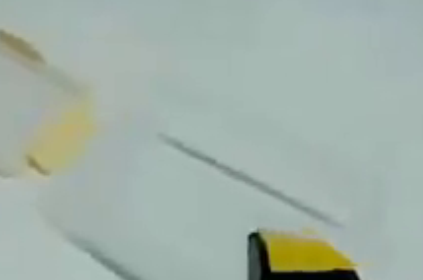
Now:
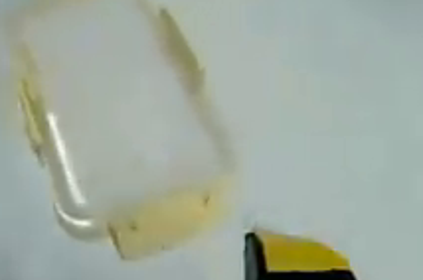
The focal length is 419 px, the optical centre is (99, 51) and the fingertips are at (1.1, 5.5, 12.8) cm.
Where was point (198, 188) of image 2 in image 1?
[67, 118]
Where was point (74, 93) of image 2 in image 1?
out of view
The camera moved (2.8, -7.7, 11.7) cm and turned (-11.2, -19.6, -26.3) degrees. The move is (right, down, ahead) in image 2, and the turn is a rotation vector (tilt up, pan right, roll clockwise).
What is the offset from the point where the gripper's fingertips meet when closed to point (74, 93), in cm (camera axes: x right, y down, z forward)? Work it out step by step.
Same point in image 1: out of view, so can't triangulate
Depth ≈ 26.1 cm
Right of the camera = (x − centre x) × depth / focal length = (74 − 99) × 26.1 / 419 = -1.6 cm
Down from the camera = (y − centre y) × depth / focal length = (93 − 51) × 26.1 / 419 = 2.6 cm
From the fingertips = (right, down, depth) − fingertips = (-1.6, 2.6, 26.1) − (1.1, 5.5, 12.8) = (-2.7, -2.9, 13.3) cm
If I closed now, would that point be between the fingertips? no
